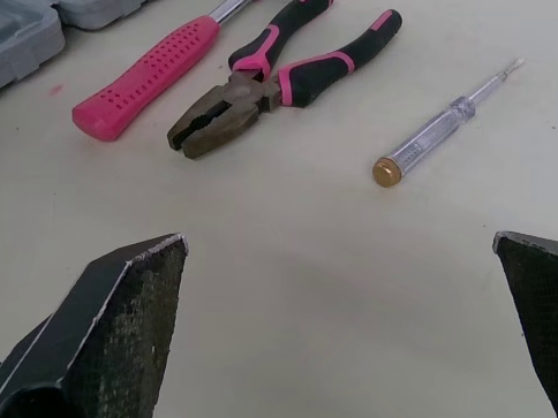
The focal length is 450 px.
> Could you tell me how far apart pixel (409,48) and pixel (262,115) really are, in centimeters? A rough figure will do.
About 10 cm.
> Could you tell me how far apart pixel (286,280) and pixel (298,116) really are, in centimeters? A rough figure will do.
About 9 cm.
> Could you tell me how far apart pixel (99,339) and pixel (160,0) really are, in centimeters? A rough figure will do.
About 29 cm.
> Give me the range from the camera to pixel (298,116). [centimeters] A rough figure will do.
About 23 cm.
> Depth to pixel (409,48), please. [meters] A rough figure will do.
About 0.26 m.
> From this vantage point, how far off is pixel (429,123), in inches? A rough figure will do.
About 9 in.
